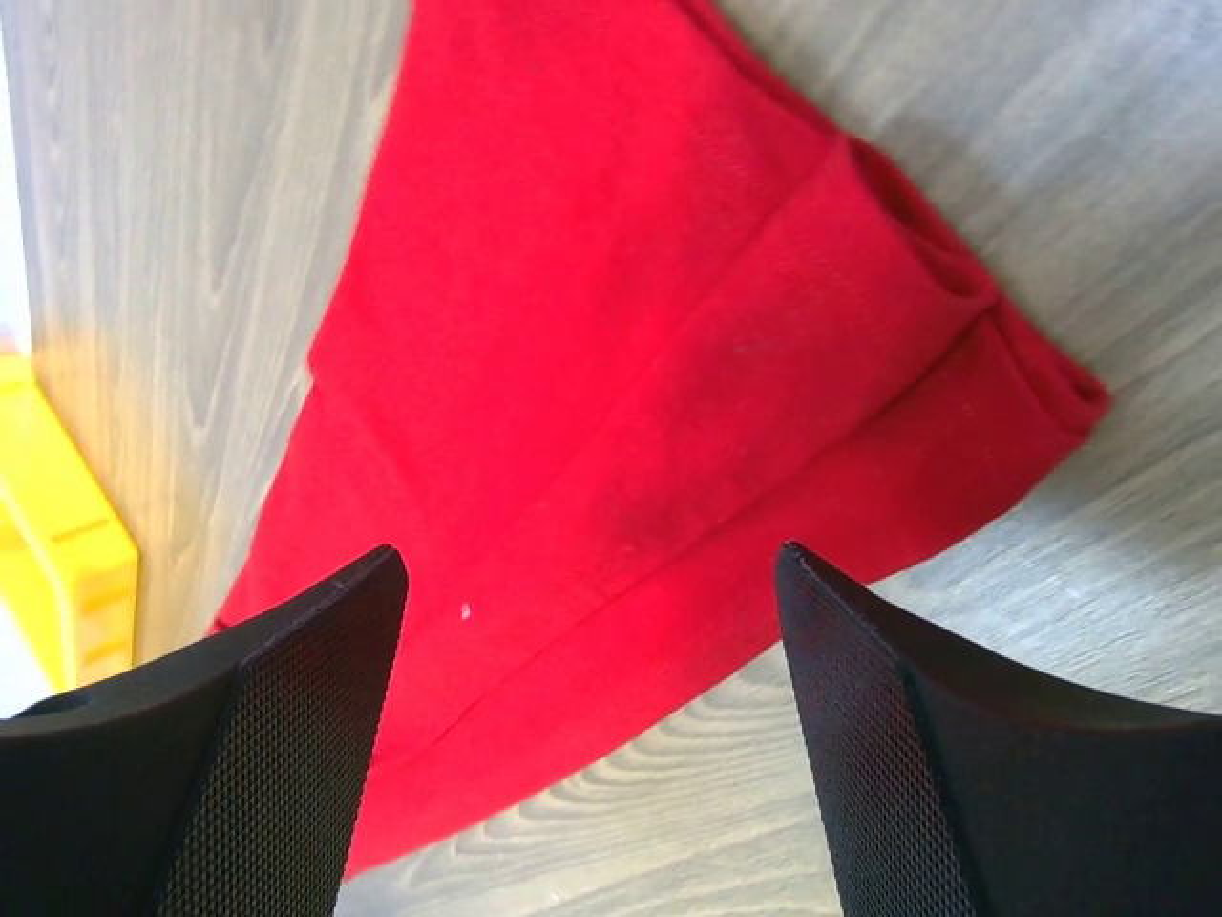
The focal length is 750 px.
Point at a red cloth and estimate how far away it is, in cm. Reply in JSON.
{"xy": [652, 333], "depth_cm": 19.0}
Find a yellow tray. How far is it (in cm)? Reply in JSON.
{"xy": [65, 545], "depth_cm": 57.7}
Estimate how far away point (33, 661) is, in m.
0.834
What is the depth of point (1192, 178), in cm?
11.7
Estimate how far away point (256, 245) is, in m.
0.314
